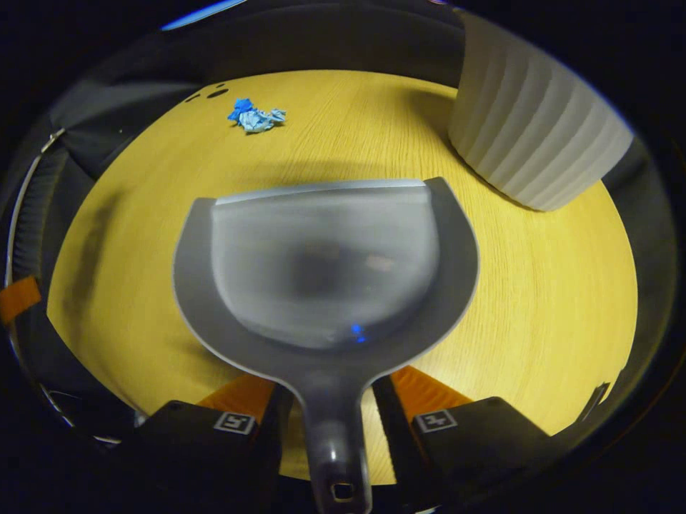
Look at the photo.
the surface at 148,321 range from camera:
13.3cm
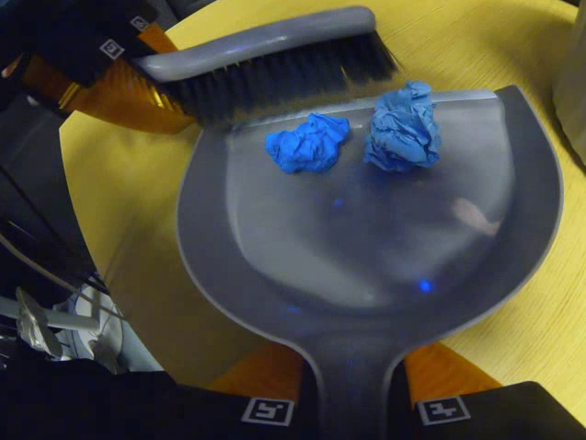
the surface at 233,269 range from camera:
15.8cm
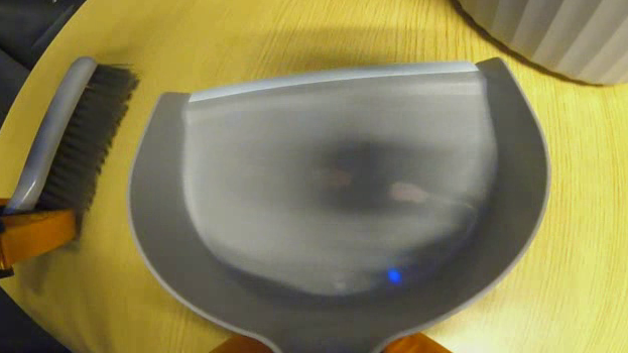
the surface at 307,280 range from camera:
14.8cm
